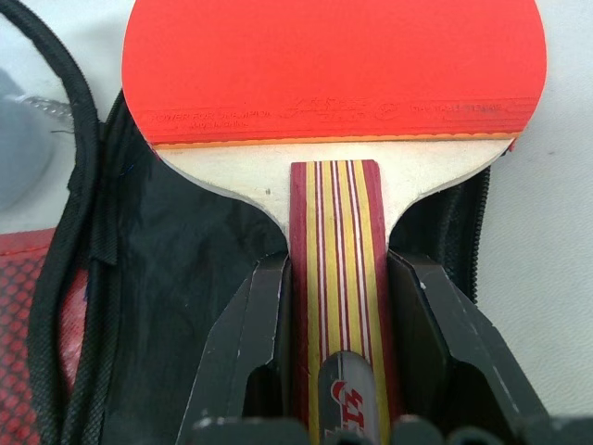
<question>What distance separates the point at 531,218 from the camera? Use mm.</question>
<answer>About 126 millimetres</answer>
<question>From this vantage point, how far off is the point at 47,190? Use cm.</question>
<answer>About 18.0 centimetres</answer>
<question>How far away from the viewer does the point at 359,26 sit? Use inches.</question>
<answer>About 4.5 inches</answer>
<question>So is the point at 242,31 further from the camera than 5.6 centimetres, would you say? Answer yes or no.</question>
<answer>Yes</answer>
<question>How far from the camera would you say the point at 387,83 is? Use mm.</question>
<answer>About 110 millimetres</answer>
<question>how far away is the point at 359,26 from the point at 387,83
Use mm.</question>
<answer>About 21 millimetres</answer>
